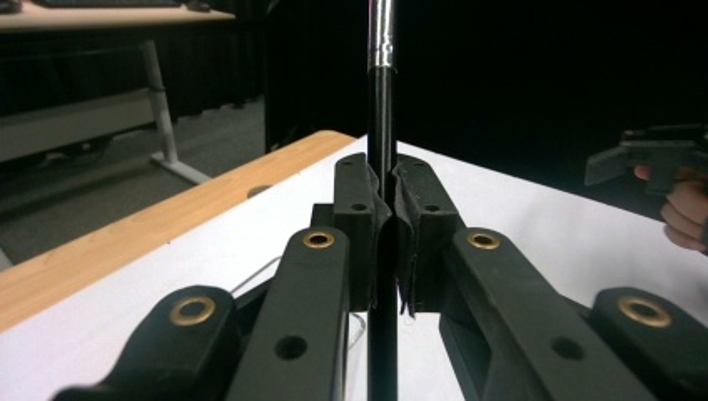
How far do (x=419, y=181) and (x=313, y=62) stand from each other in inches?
46.89

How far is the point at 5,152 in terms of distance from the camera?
1.29 m

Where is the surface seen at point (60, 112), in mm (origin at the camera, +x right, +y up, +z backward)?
(-1132, 339, -1387)

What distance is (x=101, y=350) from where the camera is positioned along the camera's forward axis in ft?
0.84

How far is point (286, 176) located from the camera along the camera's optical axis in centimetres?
53.4

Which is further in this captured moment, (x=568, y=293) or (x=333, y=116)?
(x=333, y=116)

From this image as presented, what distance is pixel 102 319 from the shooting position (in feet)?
0.92

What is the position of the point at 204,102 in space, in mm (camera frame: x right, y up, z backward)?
(-1016, 665, -2454)

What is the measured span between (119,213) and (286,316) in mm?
1798

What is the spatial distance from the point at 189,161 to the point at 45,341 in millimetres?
1899

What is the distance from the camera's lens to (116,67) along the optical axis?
1552 millimetres

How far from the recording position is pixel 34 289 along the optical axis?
1.040ft

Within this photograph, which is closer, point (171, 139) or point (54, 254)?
point (54, 254)

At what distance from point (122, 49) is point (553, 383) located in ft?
6.37

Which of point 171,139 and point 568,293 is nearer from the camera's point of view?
point 568,293

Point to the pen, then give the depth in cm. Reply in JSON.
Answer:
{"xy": [383, 151], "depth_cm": 11.2}

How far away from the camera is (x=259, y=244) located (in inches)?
14.64

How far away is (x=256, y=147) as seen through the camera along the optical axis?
2.22 meters
